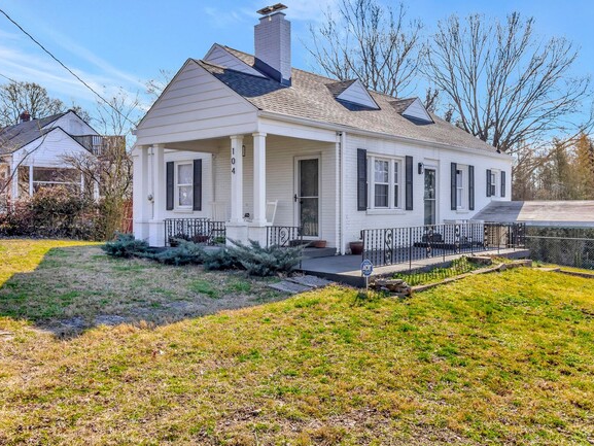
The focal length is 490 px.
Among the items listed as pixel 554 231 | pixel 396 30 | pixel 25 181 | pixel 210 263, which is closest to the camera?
pixel 210 263

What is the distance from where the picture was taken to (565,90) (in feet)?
91.7

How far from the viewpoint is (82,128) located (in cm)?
2948

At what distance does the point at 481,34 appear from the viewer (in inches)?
1136

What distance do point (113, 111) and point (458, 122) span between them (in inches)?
805

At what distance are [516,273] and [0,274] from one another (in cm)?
1019

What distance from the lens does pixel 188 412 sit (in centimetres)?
378

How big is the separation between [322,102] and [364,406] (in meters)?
9.44

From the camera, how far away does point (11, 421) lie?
3463 mm

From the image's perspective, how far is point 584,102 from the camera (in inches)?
1099

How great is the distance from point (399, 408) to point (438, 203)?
1179cm

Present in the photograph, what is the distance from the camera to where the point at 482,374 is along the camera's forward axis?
5.00 meters

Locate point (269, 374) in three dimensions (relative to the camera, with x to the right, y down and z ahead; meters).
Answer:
(-0.26, 1.42, 4.62)

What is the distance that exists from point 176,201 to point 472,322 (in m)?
10.2

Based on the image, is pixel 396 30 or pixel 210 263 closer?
pixel 210 263

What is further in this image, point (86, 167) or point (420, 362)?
point (86, 167)

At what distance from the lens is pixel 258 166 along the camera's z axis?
31.6ft

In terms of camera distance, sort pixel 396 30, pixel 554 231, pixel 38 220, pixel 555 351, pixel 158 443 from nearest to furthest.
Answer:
pixel 158 443
pixel 555 351
pixel 38 220
pixel 554 231
pixel 396 30

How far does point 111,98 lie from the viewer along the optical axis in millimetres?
22342

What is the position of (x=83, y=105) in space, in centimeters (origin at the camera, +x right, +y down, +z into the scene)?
(-1463, -806, 3365)

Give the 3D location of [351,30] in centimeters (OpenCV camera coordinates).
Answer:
(322, -1138, 2915)

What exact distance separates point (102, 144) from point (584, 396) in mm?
21501

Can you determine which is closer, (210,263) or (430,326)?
(430,326)
